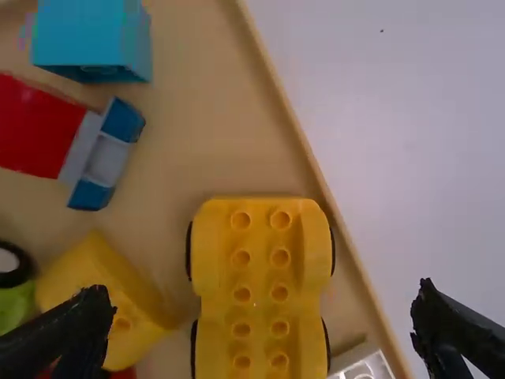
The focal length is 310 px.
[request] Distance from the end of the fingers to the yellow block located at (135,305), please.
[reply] 2.7 in.
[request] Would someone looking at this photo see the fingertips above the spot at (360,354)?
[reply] Yes.
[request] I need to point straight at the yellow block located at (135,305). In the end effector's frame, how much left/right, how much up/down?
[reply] Left 2.1 in / down 1.2 in.
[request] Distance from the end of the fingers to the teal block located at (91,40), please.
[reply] 4.2 in.
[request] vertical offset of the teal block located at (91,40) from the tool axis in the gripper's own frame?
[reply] Up 2.9 in.
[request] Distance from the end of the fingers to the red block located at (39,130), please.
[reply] 4.1 in.
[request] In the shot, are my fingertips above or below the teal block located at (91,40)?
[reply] Below.
